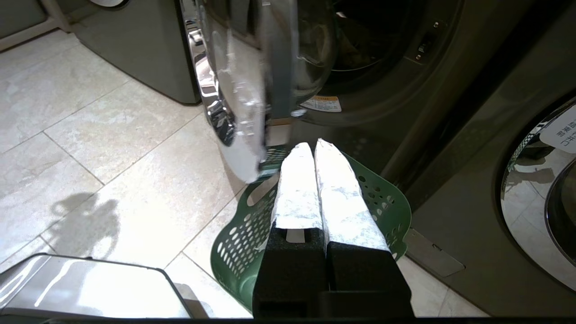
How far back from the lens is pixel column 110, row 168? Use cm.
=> 94.5
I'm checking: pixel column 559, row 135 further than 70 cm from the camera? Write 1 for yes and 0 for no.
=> 0
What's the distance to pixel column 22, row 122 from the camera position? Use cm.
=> 100.7
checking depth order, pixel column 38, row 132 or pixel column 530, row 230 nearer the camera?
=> pixel column 530, row 230
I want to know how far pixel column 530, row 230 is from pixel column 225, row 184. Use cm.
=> 78.4
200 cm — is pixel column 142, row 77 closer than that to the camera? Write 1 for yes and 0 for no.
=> 1
